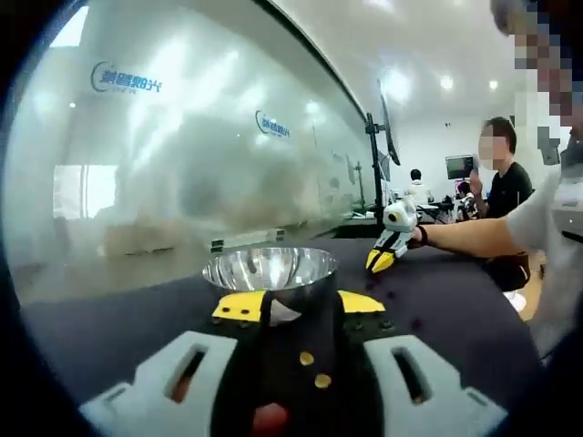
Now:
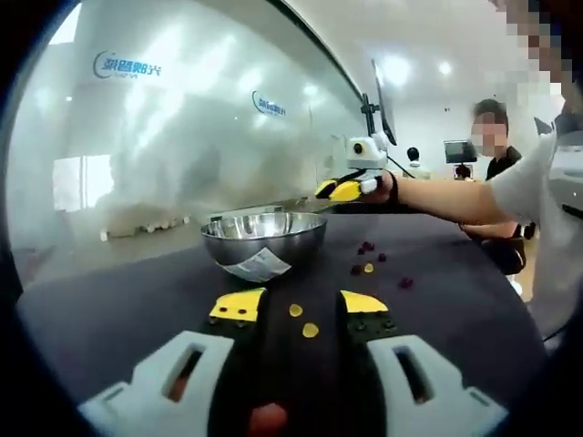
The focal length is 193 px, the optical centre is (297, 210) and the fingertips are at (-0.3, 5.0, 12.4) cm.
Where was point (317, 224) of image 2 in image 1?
[329, 269]
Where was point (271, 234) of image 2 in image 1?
[277, 275]
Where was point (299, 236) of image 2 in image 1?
[309, 286]
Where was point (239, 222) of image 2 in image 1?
[242, 259]
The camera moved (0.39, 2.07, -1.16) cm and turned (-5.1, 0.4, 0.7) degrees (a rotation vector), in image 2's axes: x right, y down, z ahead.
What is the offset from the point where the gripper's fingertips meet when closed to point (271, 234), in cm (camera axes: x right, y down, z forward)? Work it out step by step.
In image 1: (277, 275)
Lens distortion: too large to triangulate
Depth ≈ 35.7 cm
Right of the camera ≈ -4.7 cm
Down from the camera ≈ 4.6 cm
From the fingertips = (right, down, depth) − fingertips = (-4.7, 4.6, 35.7) − (-0.3, 5.0, 12.4) = (-4.4, -0.4, 23.3) cm
Between the fingers? no
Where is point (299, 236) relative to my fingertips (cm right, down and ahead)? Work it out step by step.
In image 1: (309, 286)
Lens distortion: too large to triangulate
Depth ≈ 22.8 cm
Right of the camera = (x − centre x) × depth ÷ focal length = (299 − 297) × 22.8 ÷ 193 = 0.2 cm
Down from the camera = (y − centre y) × depth ÷ focal length = (236 − 210) × 22.8 ÷ 193 = 3.1 cm
From the fingertips = (right, down, depth) − fingertips = (0.2, 3.1, 22.8) − (-0.3, 5.0, 12.4) = (0.5, -1.9, 10.4) cm
Between the fingers? no
